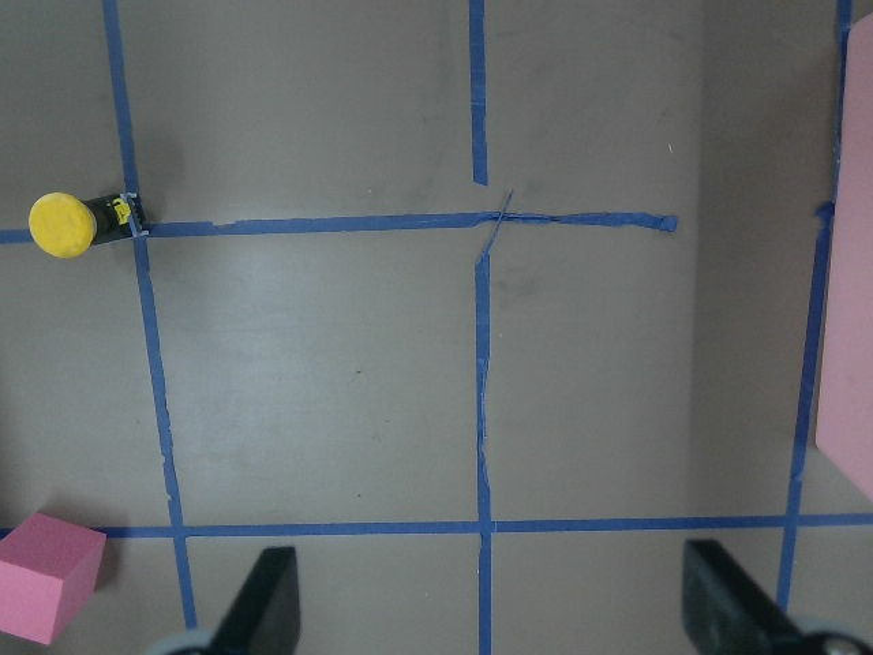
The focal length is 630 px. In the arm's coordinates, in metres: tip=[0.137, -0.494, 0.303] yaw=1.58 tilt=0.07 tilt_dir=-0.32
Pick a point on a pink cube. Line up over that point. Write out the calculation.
Pink cube: pixel (49, 576)
Spot straight below the gripper: (467, 339)
Gap right in the image ≈ -0.299 m
Gap up in the image ≈ -0.156 m
Image right, in the arm's axes = (cos(yaw), sin(yaw)) = (cos(1.58), sin(1.58)) = (-0.009, 1.000)
Image up, in the arm's axes = (-sin(yaw), cos(yaw)) = (-1.000, -0.009)
Move = gap right × image right + gap up × image up = -0.299 × (-0.009, 1.000) + (-0.156) × (-1.000, -0.009) = (0.159, -0.298) m
Target = tip + move = (0.137, -0.494) + (0.159, -0.298) = (0.296, -0.792) m
Distance to move = √(0.159² + (-0.298)²) = 0.338 m
Lined up before the move (within 0.02 m)? 0.338 ≥ 0.02, so no
